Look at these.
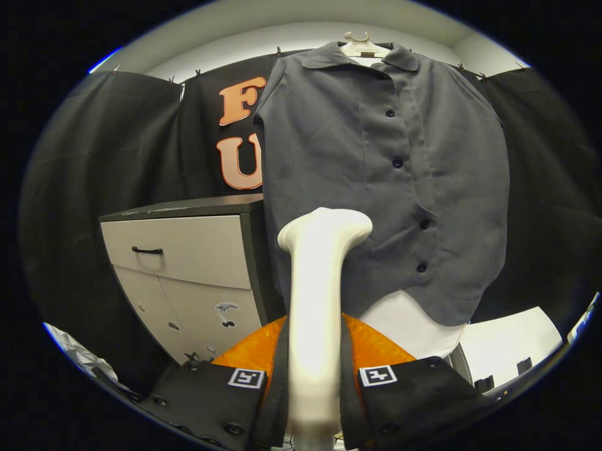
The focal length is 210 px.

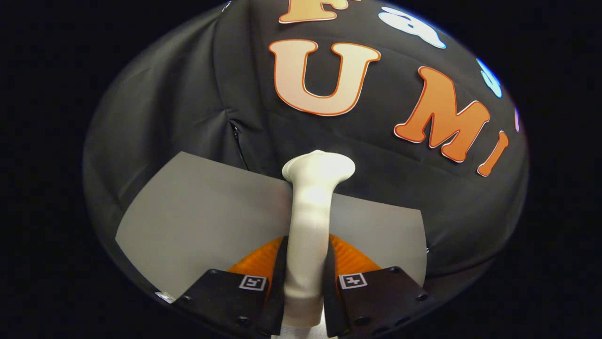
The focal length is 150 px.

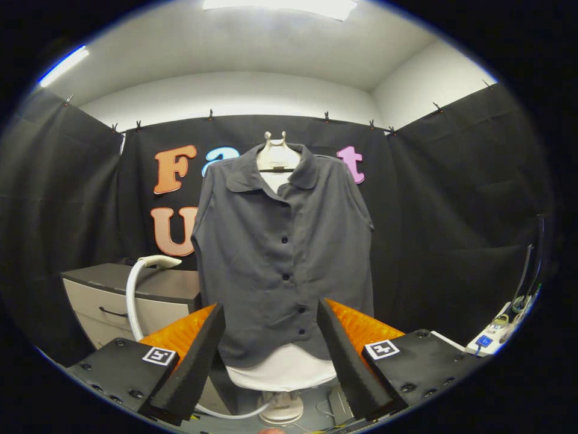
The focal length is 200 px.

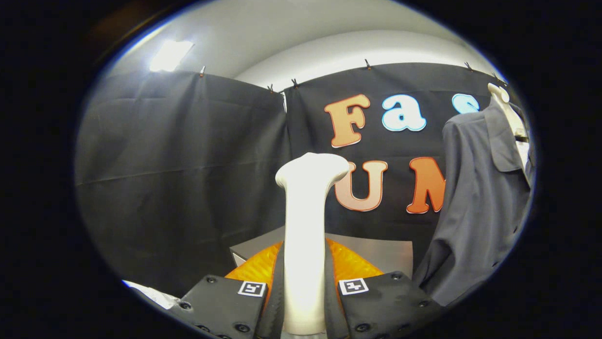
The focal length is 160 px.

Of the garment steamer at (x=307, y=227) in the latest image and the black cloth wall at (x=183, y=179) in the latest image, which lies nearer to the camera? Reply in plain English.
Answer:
Looking at the garment steamer at (x=307, y=227) in the latest image and the black cloth wall at (x=183, y=179) in the latest image, what sits nearer the lens is the garment steamer.
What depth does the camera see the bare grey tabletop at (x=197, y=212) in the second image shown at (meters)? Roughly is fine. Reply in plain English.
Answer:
The range from the camera to the bare grey tabletop at (x=197, y=212) in the second image shown is 0.17 meters.
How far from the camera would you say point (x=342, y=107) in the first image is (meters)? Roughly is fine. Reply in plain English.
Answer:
The depth of point (x=342, y=107) in the first image is 0.28 meters.
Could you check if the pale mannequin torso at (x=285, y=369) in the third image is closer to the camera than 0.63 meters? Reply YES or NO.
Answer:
YES.
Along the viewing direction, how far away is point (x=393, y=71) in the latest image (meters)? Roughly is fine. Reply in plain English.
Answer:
Looking through the camera, point (x=393, y=71) in the latest image is about 0.68 meters away.
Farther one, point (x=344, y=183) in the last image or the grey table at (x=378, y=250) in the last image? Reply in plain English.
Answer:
Between point (x=344, y=183) in the last image and the grey table at (x=378, y=250) in the last image, the greater distance from the camera belongs to point (x=344, y=183) in the last image.
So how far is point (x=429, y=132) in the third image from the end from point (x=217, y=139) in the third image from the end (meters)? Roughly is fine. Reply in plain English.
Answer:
distance from point (x=429, y=132) in the third image from the end to point (x=217, y=139) in the third image from the end is roughly 0.83 meters
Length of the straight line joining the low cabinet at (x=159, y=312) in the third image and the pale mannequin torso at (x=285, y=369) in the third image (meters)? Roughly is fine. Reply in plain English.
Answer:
The distance from the low cabinet at (x=159, y=312) in the third image to the pale mannequin torso at (x=285, y=369) in the third image is 0.37 meters.
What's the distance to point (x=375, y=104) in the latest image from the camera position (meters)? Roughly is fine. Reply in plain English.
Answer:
The camera's distance to point (x=375, y=104) in the latest image comes out to 0.78 meters.
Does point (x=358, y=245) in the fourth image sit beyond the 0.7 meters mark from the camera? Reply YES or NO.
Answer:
NO.
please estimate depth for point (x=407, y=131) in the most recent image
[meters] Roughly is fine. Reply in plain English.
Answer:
Looking through the camera, point (x=407, y=131) in the most recent image is about 0.67 meters away.
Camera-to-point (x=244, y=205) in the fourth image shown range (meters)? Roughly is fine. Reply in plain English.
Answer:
Looking through the camera, point (x=244, y=205) in the fourth image shown is about 0.78 meters away.
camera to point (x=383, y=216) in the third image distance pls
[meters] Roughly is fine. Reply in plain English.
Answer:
Measured from the camera, point (x=383, y=216) in the third image is 1.23 meters away.
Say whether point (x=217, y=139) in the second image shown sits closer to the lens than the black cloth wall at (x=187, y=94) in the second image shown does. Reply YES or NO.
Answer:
NO.
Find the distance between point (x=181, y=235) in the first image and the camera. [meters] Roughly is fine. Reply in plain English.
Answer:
The depth of point (x=181, y=235) in the first image is 0.35 meters.
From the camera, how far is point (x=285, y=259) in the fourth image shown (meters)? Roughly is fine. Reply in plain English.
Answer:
Measured from the camera, point (x=285, y=259) in the fourth image shown is 0.10 meters away.
